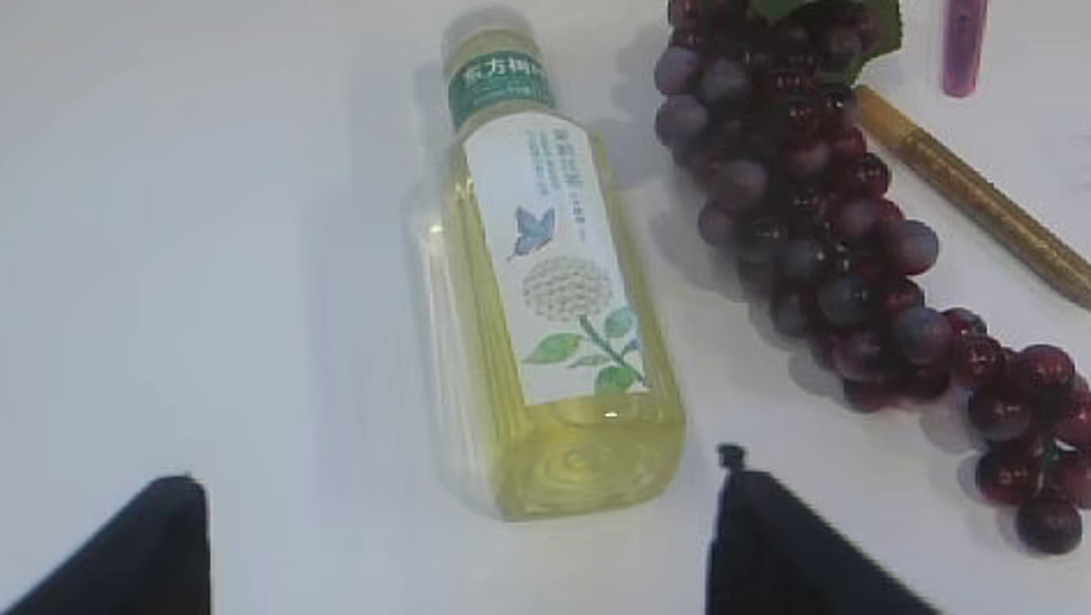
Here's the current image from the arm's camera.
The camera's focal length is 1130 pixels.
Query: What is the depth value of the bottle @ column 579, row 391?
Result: 33.8 cm
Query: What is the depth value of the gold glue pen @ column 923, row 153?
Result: 46.6 cm
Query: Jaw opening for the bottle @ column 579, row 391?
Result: 5.9 cm
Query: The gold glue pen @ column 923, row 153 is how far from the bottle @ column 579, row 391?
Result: 21.8 cm
